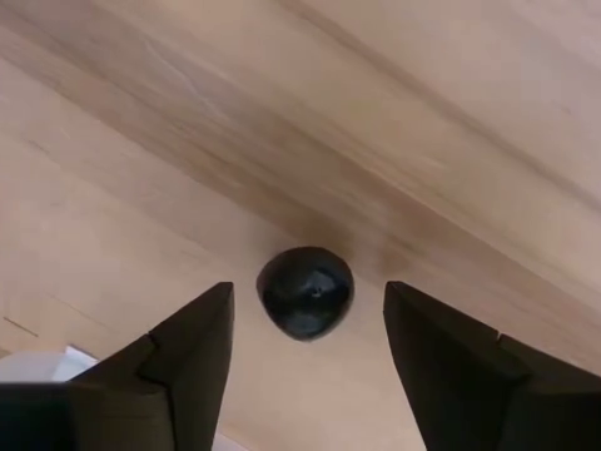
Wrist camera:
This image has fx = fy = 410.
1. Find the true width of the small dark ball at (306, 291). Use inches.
About 1.0in.
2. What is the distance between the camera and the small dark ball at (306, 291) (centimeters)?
About 10.9cm.
